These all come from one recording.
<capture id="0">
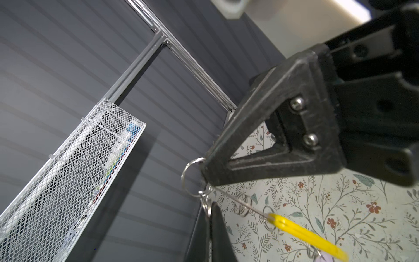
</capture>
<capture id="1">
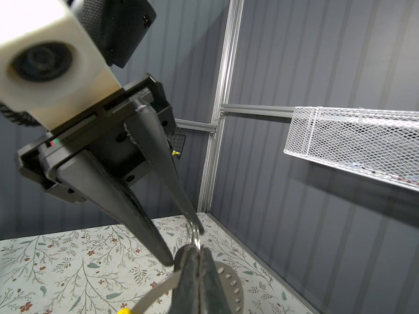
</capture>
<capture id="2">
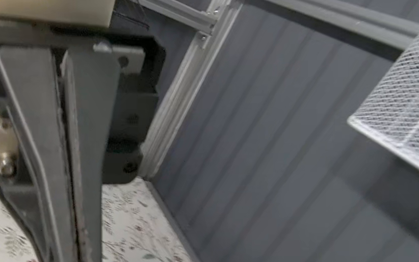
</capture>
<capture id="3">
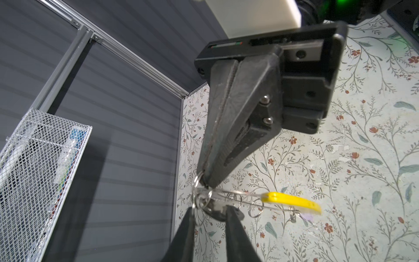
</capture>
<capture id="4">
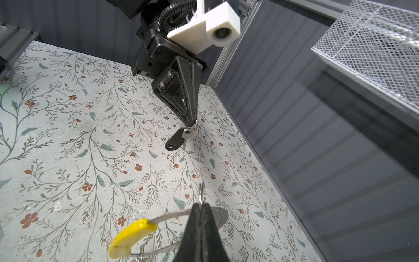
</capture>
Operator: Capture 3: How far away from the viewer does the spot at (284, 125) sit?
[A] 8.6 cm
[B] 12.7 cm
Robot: B
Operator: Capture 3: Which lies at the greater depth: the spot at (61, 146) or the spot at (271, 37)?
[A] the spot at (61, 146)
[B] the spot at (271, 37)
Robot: A
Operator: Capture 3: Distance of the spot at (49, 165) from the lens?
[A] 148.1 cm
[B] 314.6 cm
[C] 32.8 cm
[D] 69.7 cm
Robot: C
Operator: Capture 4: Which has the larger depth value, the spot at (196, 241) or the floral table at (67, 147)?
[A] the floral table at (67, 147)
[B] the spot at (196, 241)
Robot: A
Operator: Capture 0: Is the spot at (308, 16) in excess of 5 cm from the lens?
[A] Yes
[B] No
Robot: A
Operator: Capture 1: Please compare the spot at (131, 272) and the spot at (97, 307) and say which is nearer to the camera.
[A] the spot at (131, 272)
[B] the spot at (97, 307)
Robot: B
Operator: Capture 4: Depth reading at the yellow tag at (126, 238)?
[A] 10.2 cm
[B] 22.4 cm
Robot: A
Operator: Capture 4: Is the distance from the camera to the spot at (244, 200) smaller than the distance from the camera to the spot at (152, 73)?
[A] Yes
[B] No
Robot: B
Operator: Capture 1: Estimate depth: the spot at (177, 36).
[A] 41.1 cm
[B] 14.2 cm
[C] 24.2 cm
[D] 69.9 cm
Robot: D
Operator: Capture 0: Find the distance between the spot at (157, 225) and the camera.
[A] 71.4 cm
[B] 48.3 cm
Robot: B
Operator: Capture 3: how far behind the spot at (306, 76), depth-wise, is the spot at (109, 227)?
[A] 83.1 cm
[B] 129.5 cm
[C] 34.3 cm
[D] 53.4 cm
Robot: C
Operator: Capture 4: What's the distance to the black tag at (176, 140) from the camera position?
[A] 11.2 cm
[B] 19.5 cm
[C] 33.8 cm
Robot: B
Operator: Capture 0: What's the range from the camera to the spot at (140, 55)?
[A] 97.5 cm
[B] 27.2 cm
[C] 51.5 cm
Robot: C
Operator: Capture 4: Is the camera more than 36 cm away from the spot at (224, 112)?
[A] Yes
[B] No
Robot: A
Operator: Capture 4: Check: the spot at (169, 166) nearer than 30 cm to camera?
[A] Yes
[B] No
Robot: B
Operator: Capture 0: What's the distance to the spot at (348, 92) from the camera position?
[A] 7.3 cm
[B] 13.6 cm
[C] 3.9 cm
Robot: A
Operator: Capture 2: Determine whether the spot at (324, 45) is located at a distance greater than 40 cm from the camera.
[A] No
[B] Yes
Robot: B
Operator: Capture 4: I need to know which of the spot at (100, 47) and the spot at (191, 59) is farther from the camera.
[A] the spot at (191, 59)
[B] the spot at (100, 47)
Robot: B
